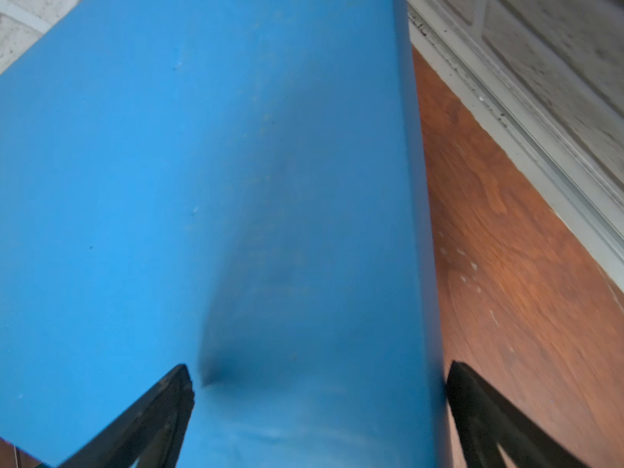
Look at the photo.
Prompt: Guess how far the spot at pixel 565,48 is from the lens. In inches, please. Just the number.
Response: 5.3

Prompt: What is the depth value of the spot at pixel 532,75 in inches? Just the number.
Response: 6.7

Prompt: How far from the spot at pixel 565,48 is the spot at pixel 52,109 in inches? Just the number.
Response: 11.3

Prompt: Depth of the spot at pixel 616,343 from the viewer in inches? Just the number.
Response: 5.3

